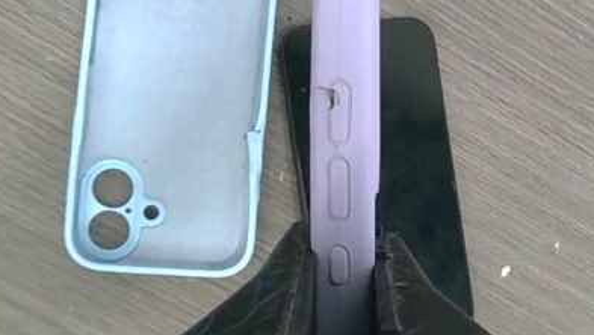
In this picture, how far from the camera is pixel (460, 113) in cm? About 30.1 cm.
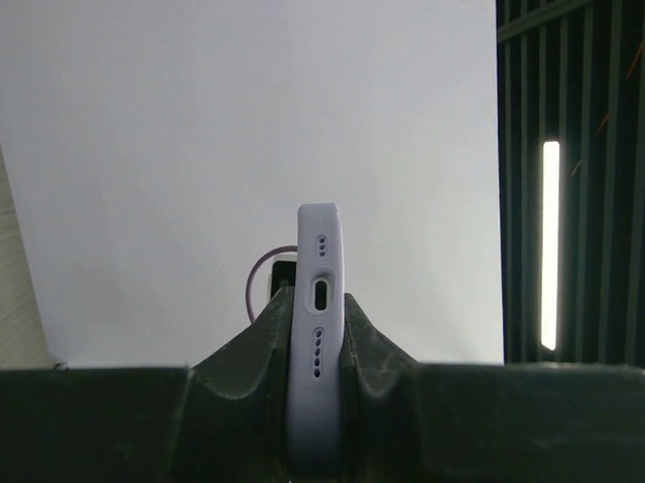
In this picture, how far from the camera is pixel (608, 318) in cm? About 207.0 cm.
